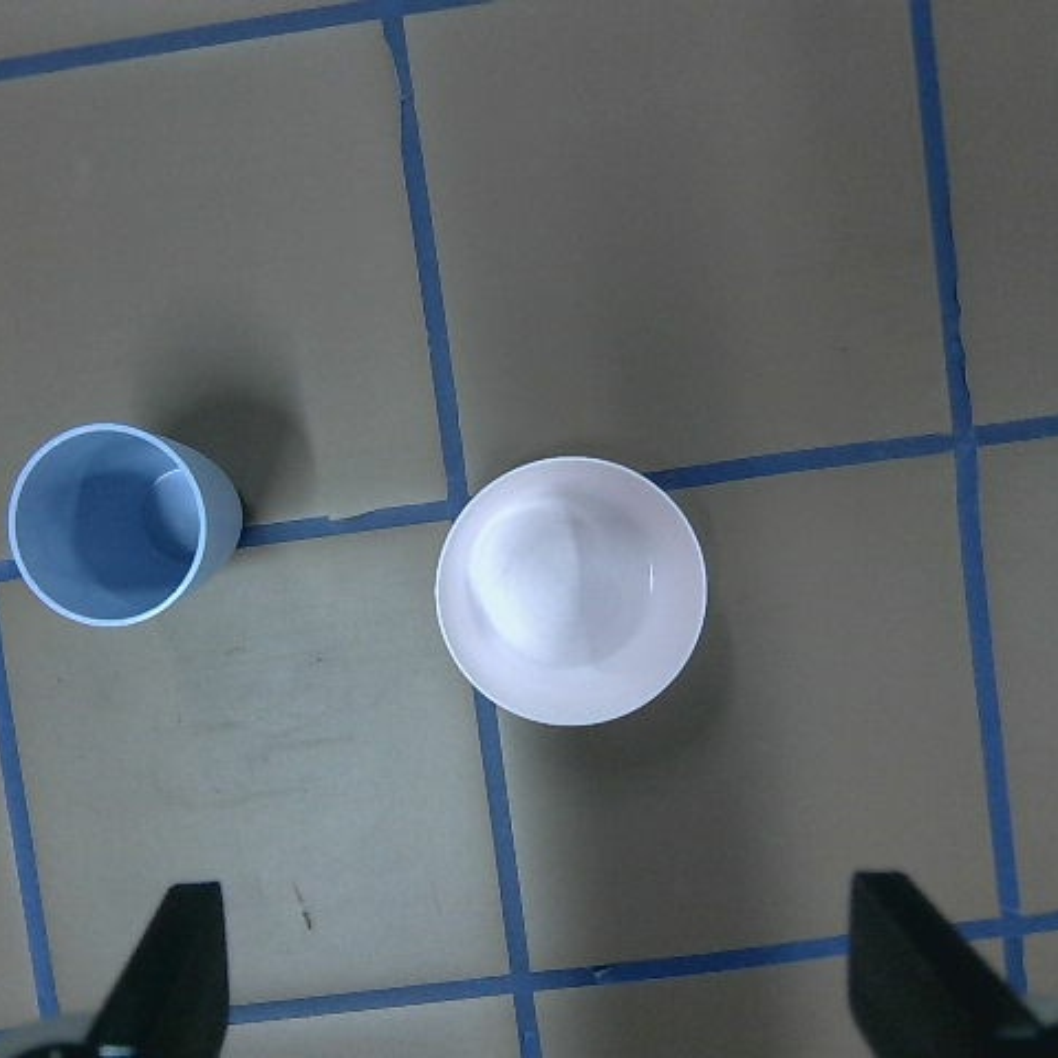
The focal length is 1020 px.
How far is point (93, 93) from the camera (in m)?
0.489
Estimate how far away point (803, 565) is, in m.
0.490
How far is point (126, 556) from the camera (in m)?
0.481
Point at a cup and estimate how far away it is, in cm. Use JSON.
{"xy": [124, 516], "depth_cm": 48.9}
